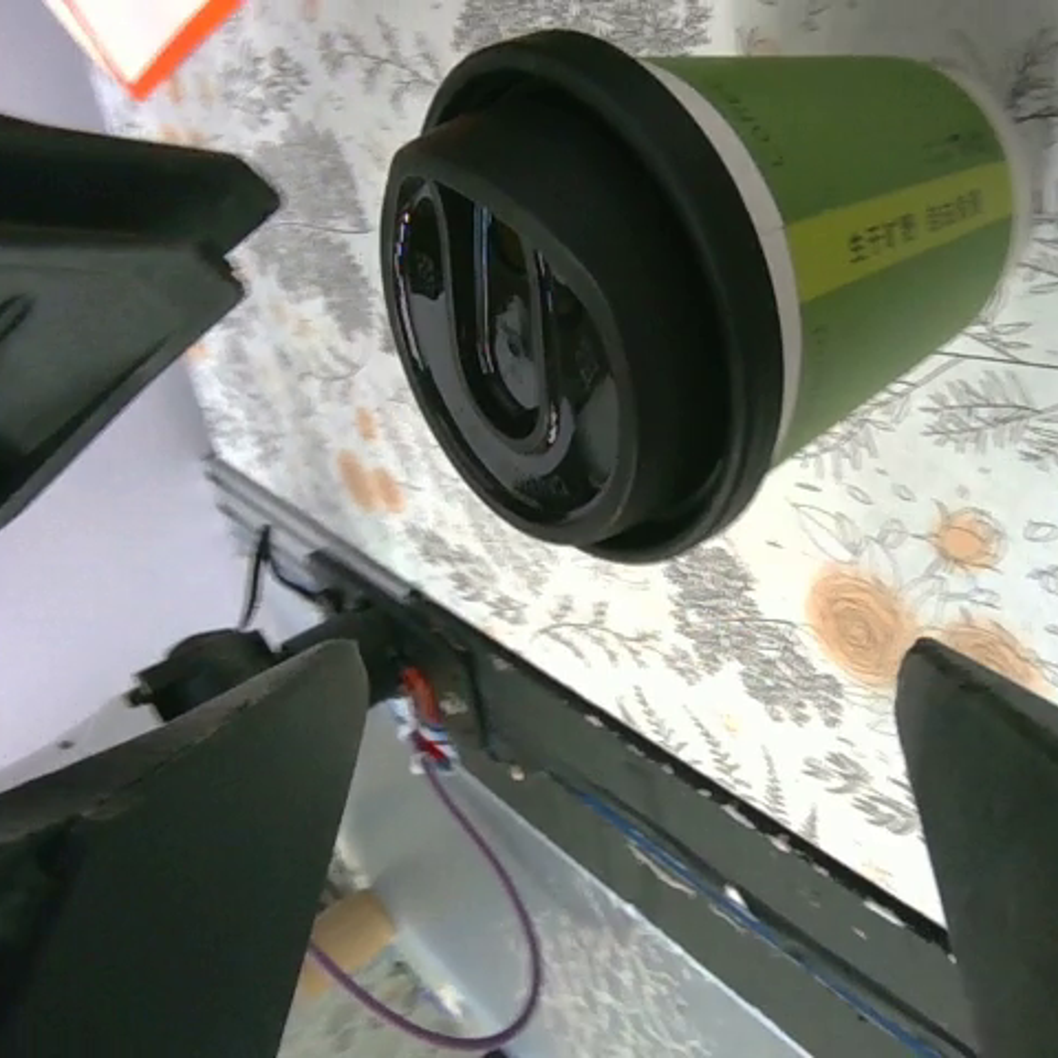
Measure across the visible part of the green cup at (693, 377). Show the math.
True span ≈ 7.8 cm
Endpoints: (679, 553), (719, 58)
Apparent span = √((719 - 679)² + (553 - 58)²) = 497 px
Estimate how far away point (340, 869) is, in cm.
101.4
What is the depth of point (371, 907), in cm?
98.3
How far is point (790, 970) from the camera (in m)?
0.410
